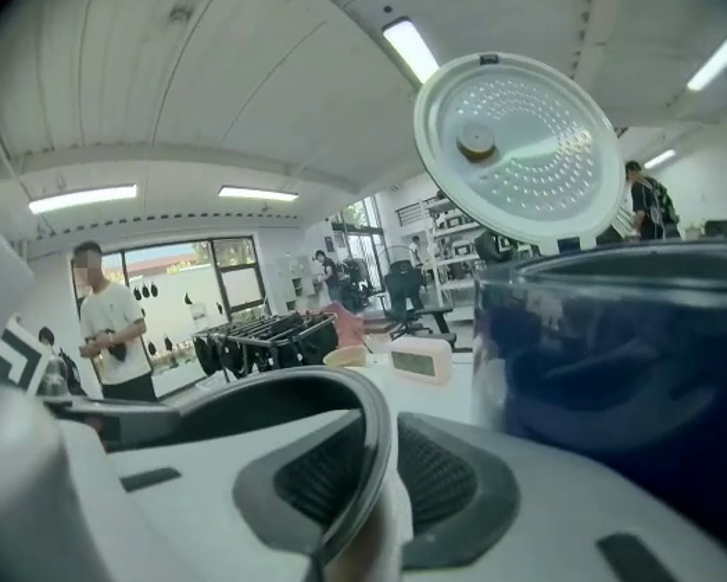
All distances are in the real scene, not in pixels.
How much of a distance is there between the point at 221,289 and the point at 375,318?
118.44 inches

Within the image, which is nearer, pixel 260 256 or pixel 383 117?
pixel 383 117

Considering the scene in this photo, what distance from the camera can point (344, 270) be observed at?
15.995ft

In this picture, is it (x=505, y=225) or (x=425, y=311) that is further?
(x=425, y=311)

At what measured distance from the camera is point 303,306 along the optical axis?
173.29 inches

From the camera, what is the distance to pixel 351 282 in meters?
4.815

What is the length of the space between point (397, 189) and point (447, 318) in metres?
3.535

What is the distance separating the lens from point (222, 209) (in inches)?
130.95

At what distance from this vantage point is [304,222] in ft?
16.041

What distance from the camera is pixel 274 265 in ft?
13.475

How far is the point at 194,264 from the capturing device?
10.913ft

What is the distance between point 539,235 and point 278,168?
3228 millimetres

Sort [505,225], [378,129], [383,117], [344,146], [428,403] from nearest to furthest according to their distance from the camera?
[505,225] < [428,403] < [383,117] < [378,129] < [344,146]

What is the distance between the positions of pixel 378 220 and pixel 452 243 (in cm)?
264.5

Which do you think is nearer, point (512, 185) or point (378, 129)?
point (512, 185)

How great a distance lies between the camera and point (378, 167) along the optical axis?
3379 millimetres

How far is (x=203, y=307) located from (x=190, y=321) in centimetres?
33.4

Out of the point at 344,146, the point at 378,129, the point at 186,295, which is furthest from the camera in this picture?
the point at 186,295

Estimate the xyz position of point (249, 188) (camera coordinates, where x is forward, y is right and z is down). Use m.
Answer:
(2.457, -1.486, -1.347)

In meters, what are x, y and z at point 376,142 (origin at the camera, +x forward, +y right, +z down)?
(2.639, 0.155, -2.082)

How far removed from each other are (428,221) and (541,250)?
330.9 cm

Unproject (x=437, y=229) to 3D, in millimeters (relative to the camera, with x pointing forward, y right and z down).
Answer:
(3079, 1130, -960)

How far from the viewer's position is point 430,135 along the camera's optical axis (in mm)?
203
